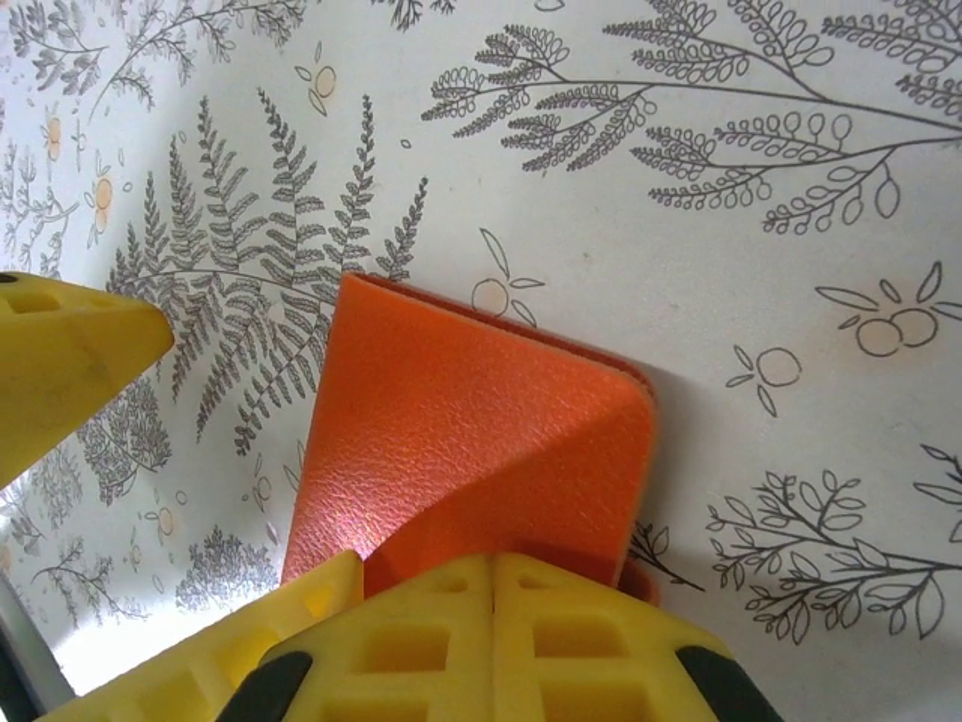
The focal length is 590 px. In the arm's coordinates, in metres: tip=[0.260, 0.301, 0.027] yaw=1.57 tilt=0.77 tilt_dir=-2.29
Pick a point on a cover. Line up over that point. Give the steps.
Cover: pixel (451, 436)
Spot straight below the gripper: (546, 558)
Gap right in the picture: about -0.010 m
Gap up in the picture: about 0.023 m
Picture right, in the arm's axes = (cos(yaw), sin(yaw)) = (cos(1.57), sin(1.57)) = (0.001, 1.000)
Picture up, in the arm's axes = (-sin(yaw), cos(yaw)) = (-1.000, 0.001)
Move = gap right * picture right + gap up * picture up = -0.010 * (0.001, 1.000) + 0.023 * (-1.000, 0.001) = (-0.023, -0.010) m
New position = tip + move = (0.260, 0.301) + (-0.023, -0.010) = (0.237, 0.291) m
Distance to move = sqrt((-0.023)^2 + (-0.010)^2) = 0.025 m
Lined up already (within 0.02 m)? 0.025 >= 0.02, so no
